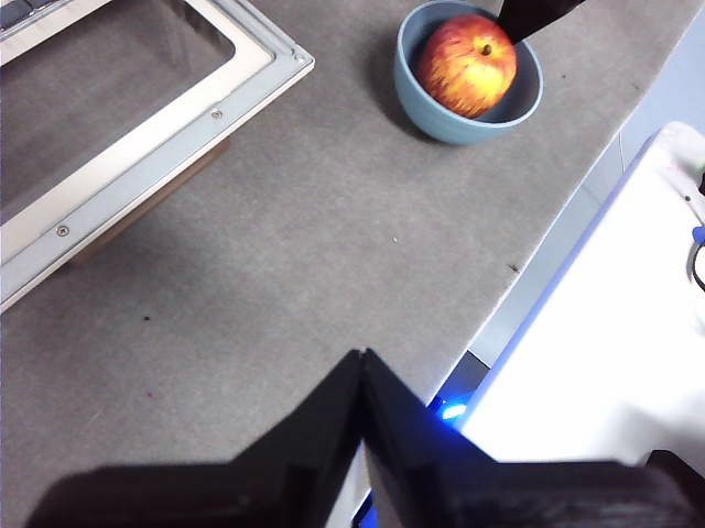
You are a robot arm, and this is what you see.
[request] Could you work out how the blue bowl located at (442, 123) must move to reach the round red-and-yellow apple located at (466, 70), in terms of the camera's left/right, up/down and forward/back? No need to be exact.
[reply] Right 1 cm, up 3 cm, back 2 cm.
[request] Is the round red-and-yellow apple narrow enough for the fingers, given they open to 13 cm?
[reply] Yes.
